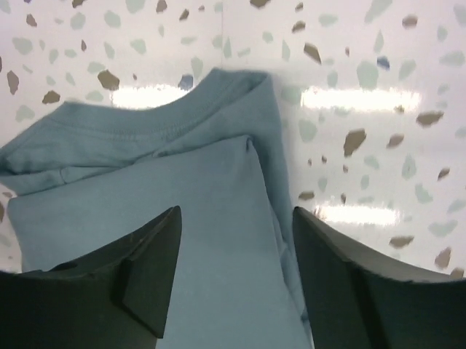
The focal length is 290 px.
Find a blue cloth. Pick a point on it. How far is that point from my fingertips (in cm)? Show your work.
Where the fingertips would meet: at (236, 213), depth ≈ 14.9 cm
Blue cloth: at (92, 171), depth ≈ 26.9 cm
Ahead = object depth − fingertip depth = 26.9 − 14.9 = 12.0 cm
Right of the fingertips ≈ -13.7 cm
Down from the fingertips ≈ -2.5 cm
Straight-line distance = √(ahead² + right² + down²) = √(12.0² + (-13.7)² + (-2.5)²) = 18.4 cm
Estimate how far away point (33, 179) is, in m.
0.266
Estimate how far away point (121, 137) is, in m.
0.259
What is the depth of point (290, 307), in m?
0.247
